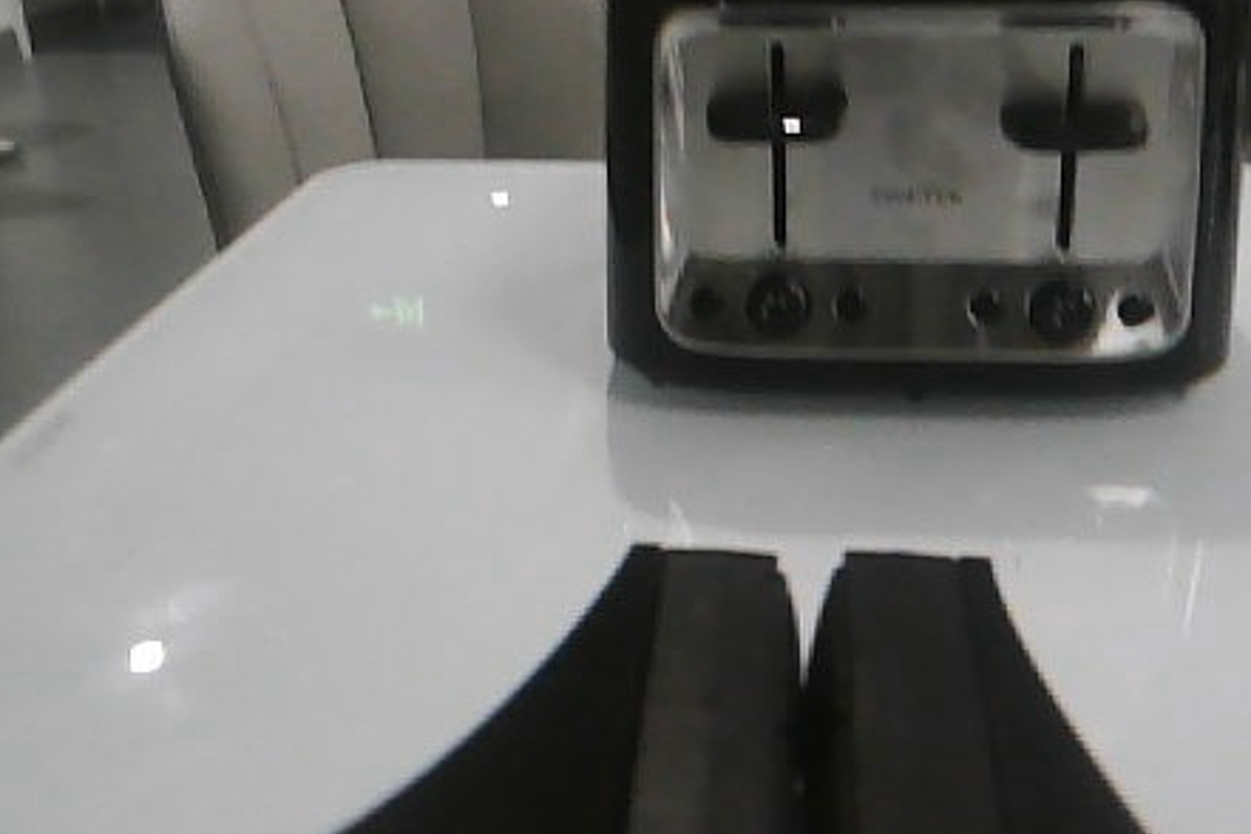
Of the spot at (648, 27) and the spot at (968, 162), the spot at (968, 162) is lower.
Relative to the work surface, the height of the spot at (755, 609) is 20.0 cm.
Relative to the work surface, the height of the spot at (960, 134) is 12.1 cm.
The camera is 26.0 cm above the work surface.
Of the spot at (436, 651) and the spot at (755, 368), the spot at (436, 651) is lower.
